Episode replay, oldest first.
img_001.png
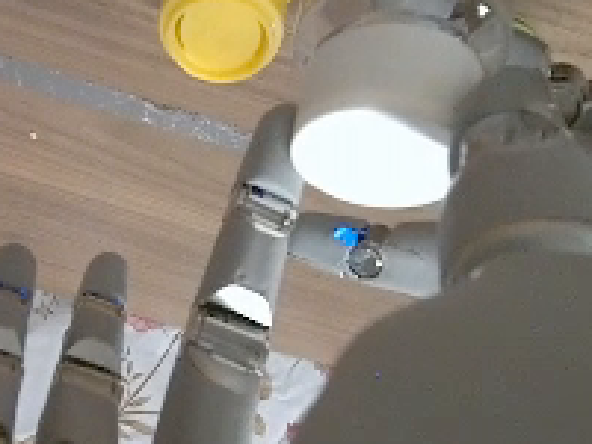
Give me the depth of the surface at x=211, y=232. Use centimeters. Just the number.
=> 42.8
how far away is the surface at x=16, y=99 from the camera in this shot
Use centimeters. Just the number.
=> 32.2
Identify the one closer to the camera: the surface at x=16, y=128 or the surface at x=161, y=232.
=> surface at x=16, y=128
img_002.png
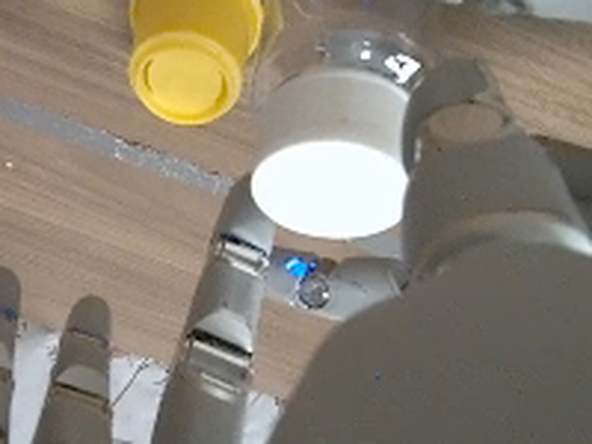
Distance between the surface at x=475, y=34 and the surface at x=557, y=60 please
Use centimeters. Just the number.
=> 3.6
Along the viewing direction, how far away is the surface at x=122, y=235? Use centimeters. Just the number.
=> 41.1
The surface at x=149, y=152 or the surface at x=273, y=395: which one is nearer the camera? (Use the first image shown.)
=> surface at x=149, y=152
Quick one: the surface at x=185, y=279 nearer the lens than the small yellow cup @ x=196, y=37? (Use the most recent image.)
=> no
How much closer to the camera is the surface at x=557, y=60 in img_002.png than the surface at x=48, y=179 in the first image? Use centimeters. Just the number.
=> 7.8
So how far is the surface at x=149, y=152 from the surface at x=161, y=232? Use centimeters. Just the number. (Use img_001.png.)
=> 8.4
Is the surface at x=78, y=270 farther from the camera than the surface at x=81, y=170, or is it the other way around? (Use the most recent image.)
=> surface at x=78, y=270
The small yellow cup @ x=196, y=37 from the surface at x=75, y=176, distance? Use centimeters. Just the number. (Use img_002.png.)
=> 15.0
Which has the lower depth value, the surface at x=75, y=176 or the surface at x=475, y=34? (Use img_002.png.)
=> surface at x=475, y=34
